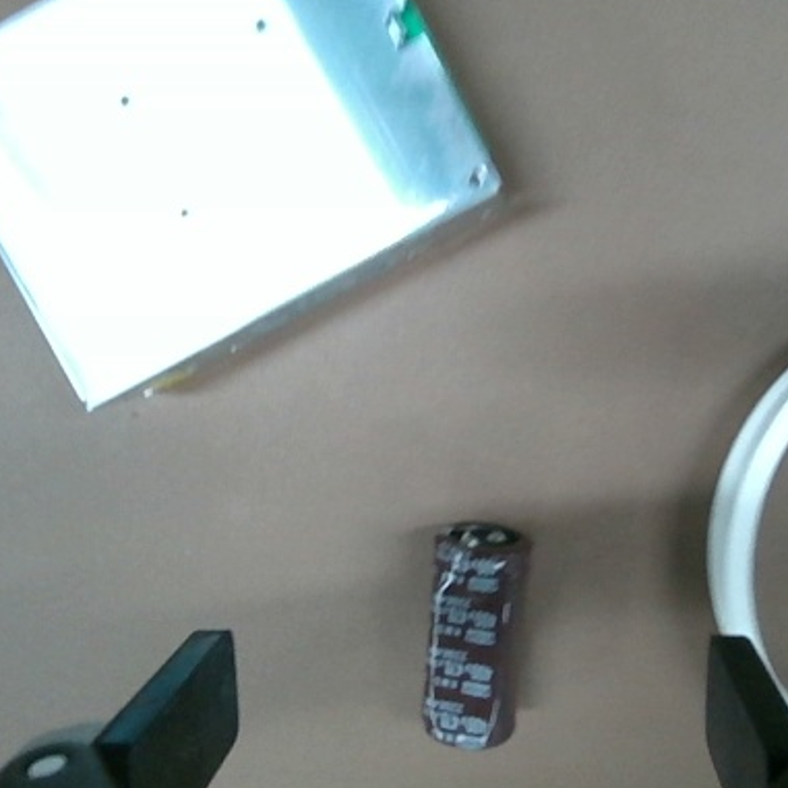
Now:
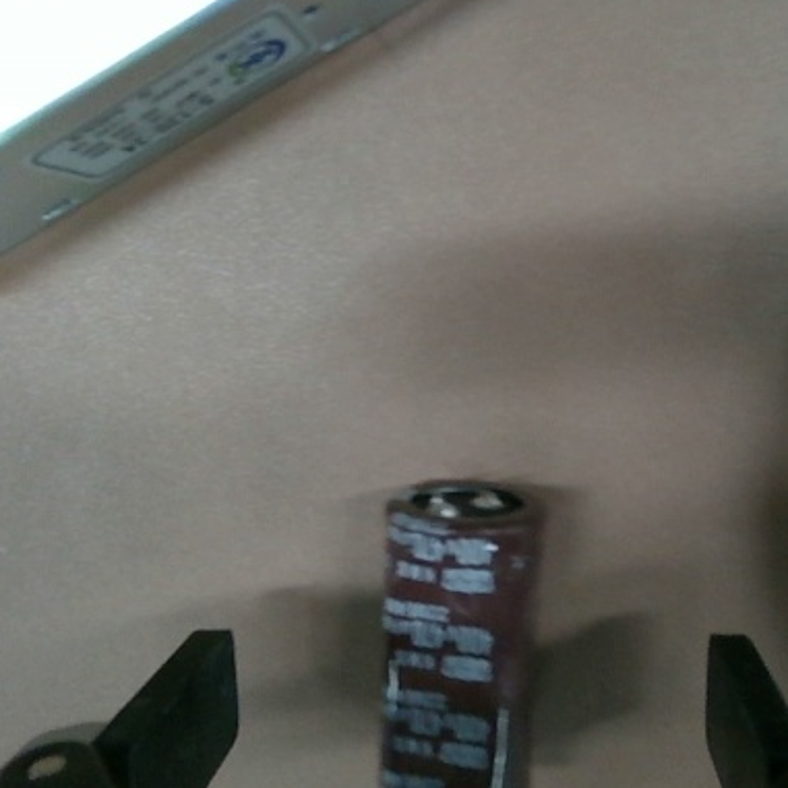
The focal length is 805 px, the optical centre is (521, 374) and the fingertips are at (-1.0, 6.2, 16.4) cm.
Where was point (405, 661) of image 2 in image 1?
[443, 631]
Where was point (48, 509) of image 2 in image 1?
[219, 528]
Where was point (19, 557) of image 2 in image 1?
[198, 558]
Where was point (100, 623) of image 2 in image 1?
[244, 600]
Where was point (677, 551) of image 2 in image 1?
[616, 559]
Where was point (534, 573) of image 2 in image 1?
[524, 580]
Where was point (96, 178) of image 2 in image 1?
[267, 330]
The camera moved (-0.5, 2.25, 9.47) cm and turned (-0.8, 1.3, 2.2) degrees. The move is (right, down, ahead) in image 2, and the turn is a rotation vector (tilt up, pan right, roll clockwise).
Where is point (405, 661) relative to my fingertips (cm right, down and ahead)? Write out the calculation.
Same point in image 1: (443, 631)
Lens distortion: small
Without the rotation = (443, 631) rotated by (0.8, -1.3, -2.2) degrees = (435, 622)
Shift in y = 622 − 661 = -39 px
Pixels from centre = 622 − 374 = 248 px
Depth = (focal length × move down − pixels from centre × move ahead) ÷ shift = (805 × 2.25 − 248 × 9.47) ÷ (-39) = (1811.25 − 2348.56) ÷ (-39) = -537.31 ÷ (-39) = 13.8 cm
Right of the camera = (x − centre x) × depth ÷ focal length = (405 − 521) × 13.8 ÷ 805 = -2.0 cm
Down from the camera = (y − centre y) × depth ÷ focal length = (661 − 374) × 13.8 ÷ 805 = 4.9 cm
From the fingertips = (right, down, depth) − fingertips = (-2.0, 4.9, 13.8) − (-1.0, 6.2, 16.4) = (-1.0, -1.3, -2.6) cm
Between the fingers? maybe
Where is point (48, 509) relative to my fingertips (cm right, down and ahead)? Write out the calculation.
Same point in image 1: (219, 528)
Lens distortion: small
Without the rotation = (219, 528) rotated by (0.8, -1.3, -2.2) degrees = (205, 530)
Shift in x = 205 − 48 = 157 px
Pixels from centre = 205 − 521 = -316 px
Depth = (focal length × move right − pixels from centre × move ahead) ÷ shift = (805 × (-0.5) − (-316) × 9.47) ÷ 157 = (-402.5 − (-2992.52)) ÷ 157 = 2590.02 ÷ 157 = 16.5 cm
Right of the camera = (x − centre x) × depth ÷ focal length = (48 − 521) × 16.5 ÷ 805 = -9.7 cm
Down from the camera = (y − centre y) × depth ÷ focal length = (509 − 374) × 16.5 ÷ 805 = 2.8 cm
From the fingertips = (right, down, depth) − fingertips = (-9.7, 2.8, 16.5) − (-1.0, 6.2, 16.4) = (-8.7, -3.4, 0.1) cm
Between the fingers? no
